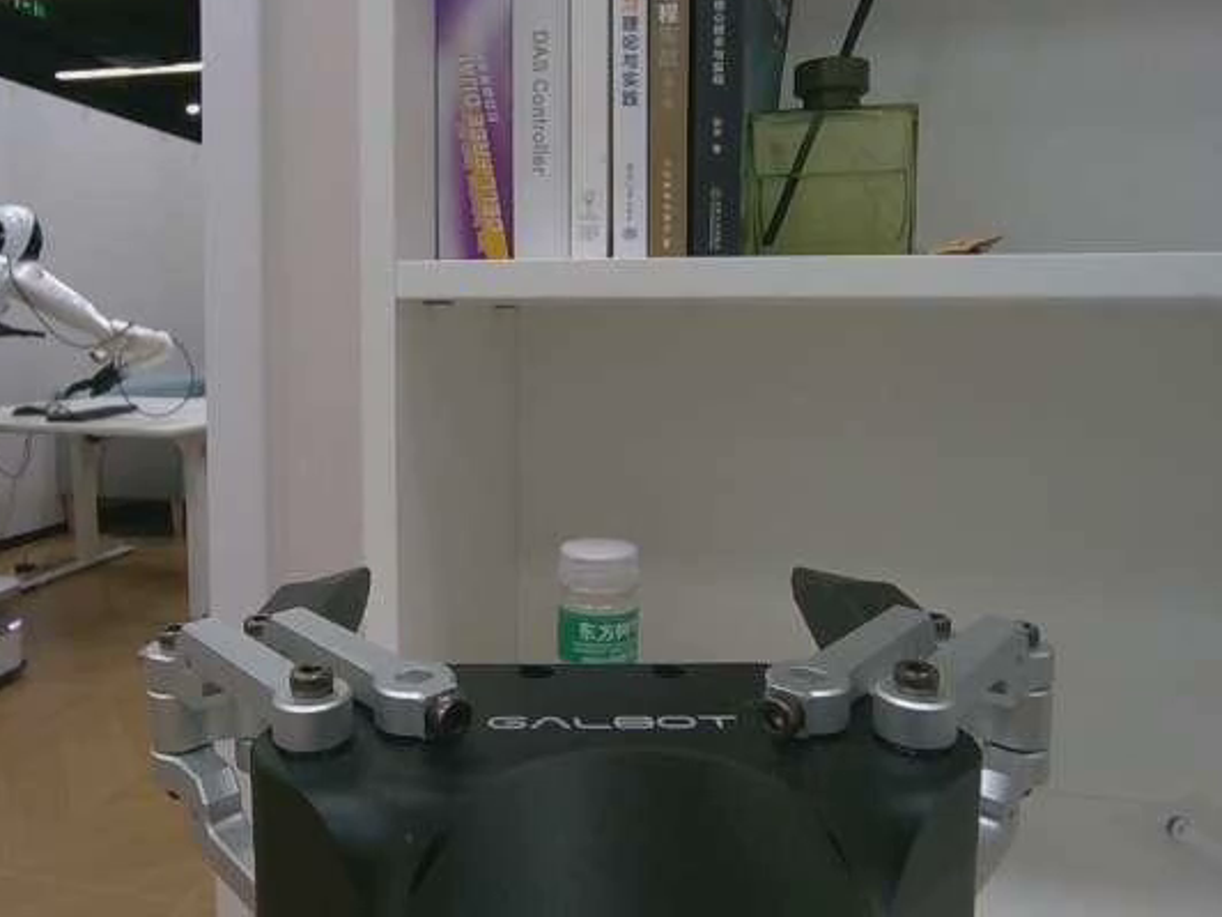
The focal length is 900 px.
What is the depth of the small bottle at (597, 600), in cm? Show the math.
True size ≈ 3.9 cm
Edge pixels: (561, 600), (639, 600)
Size in pixels = 639 − 561 = 78 px
Depth = focal length × true size ÷ size in pixels = 900 × 3.9 ÷ 78 = 45.0 cm
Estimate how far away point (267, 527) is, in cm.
71.3
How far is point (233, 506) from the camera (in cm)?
71.7
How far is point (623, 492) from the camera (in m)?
0.647
